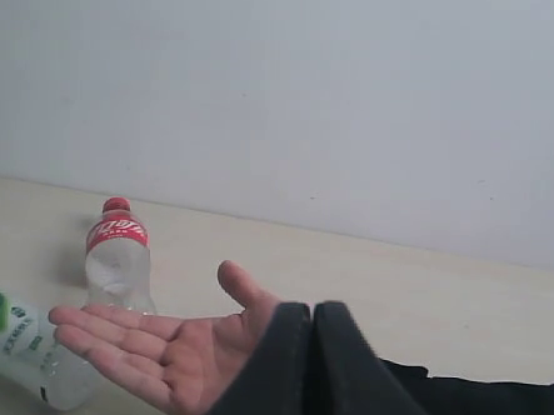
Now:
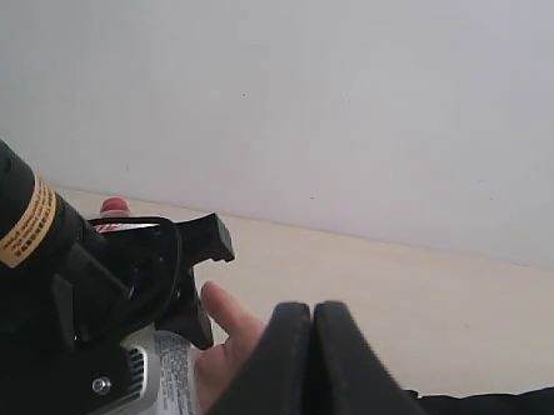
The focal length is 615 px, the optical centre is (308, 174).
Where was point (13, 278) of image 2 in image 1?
moved
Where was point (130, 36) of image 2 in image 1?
[131, 37]
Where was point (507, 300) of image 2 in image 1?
[507, 299]
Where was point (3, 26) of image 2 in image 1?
[4, 27]
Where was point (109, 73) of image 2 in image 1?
[110, 73]
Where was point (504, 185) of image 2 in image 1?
[504, 184]
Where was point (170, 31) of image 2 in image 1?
[171, 31]
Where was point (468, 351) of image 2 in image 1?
[468, 350]
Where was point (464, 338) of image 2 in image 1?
[465, 336]
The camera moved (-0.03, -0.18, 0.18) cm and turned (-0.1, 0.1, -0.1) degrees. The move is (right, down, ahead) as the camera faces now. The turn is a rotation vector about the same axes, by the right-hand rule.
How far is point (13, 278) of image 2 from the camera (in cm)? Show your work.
Match in image 1: it moved, so can't triangulate
Depth ≈ 24.5 cm
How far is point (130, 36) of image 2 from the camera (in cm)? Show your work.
Match in image 1: (131, 37)
Lens distortion: small
Without the rotation = (131, 37) rotated by (0.1, -0.1, 0.1) degrees = (130, 35)
Parallax in y = 35 - 36 = -1 px, too small to triangulate
Depth ≈ 75.0 cm
